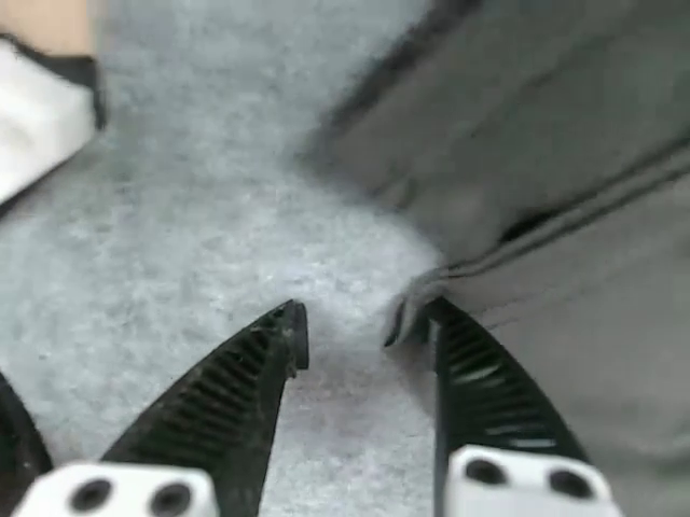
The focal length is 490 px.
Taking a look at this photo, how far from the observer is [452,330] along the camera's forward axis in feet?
0.350

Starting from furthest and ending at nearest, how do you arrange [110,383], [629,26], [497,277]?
[110,383], [497,277], [629,26]

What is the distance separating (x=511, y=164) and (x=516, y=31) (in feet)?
0.079

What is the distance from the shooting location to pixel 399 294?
0.371 feet

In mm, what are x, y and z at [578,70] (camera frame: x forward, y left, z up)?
(89, -43, 33)

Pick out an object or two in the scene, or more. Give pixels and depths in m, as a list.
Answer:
- olive hem (508, 248): 0.102 m

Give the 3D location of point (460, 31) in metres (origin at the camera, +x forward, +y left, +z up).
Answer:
(0.084, -0.021, 0.038)

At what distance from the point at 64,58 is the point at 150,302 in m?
0.055

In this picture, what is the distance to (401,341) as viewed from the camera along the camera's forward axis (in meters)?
0.119

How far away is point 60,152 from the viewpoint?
95 mm

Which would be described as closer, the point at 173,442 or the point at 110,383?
the point at 173,442

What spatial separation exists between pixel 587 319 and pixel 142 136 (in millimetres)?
101

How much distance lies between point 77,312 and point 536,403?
0.346ft

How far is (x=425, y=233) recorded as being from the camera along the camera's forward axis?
104mm

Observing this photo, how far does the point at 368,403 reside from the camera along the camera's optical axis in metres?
0.132

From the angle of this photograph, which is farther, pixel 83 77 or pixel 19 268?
pixel 19 268

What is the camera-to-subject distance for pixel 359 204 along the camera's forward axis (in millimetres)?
102

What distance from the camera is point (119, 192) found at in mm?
103
